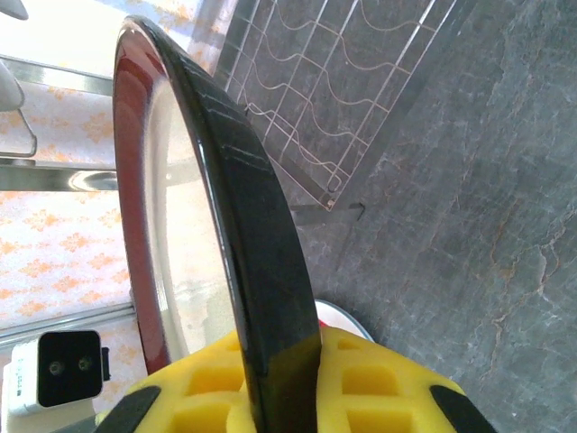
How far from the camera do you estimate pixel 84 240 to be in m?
0.74

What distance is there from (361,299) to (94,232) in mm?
597

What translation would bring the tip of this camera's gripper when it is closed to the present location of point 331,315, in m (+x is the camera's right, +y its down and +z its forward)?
(0.048, 0.091, 0.342)

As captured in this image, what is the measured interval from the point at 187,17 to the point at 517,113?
0.47m

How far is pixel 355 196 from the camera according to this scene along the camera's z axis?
41.3 centimetres

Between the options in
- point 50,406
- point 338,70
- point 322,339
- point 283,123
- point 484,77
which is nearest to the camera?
point 322,339

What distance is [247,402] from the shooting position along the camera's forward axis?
0.195 feet

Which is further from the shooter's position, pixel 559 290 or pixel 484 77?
pixel 484 77

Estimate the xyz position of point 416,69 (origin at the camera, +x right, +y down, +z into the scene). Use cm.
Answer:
(11.8, -13.6, 33.1)

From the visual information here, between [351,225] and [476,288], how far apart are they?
151mm

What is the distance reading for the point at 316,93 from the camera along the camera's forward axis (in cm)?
40.0

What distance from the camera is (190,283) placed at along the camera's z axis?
194mm

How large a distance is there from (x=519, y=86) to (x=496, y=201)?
0.10 m

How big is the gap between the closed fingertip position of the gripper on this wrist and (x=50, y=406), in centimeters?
19.7

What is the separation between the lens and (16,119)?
0.51m

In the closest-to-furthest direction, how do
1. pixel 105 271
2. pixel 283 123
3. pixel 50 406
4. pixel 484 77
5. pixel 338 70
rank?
1. pixel 50 406
2. pixel 484 77
3. pixel 338 70
4. pixel 283 123
5. pixel 105 271

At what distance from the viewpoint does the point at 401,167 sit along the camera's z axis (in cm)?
37.4

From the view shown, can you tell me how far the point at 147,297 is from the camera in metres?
0.23

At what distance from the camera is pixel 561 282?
0.921 feet

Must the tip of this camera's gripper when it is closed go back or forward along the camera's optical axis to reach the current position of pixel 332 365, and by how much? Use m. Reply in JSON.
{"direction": "back", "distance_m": 0.023}

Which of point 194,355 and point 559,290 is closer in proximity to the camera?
point 194,355

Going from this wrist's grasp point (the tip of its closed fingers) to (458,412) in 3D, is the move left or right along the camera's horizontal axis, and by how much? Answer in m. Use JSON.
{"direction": "right", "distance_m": 0.026}

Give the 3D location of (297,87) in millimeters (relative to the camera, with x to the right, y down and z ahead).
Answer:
(7, -150, 419)

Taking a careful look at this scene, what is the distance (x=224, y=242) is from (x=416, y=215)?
33.5 cm

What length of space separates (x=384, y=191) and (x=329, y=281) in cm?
13.9

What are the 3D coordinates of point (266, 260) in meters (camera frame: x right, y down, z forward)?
(-0.005, 0.009, 0.068)

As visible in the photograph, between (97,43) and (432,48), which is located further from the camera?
(97,43)
